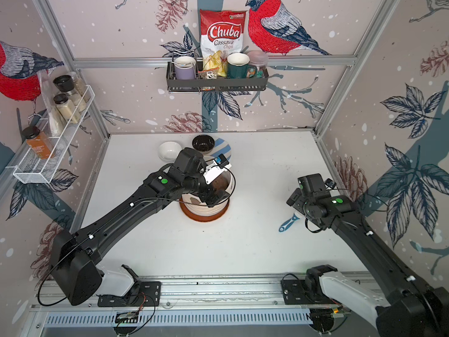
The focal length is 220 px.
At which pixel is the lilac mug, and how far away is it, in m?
(185, 67), 0.814 m
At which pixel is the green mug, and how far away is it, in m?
(237, 66), 0.811 m
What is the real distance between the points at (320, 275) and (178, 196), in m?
0.47
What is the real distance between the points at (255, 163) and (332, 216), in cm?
57.9
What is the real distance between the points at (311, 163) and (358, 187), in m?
0.22
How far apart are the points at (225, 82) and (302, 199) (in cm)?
51.8
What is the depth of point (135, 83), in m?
1.07
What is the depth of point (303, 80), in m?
1.07
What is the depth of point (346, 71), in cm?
99.6
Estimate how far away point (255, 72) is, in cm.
83.2
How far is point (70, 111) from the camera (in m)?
0.79
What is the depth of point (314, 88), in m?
1.11
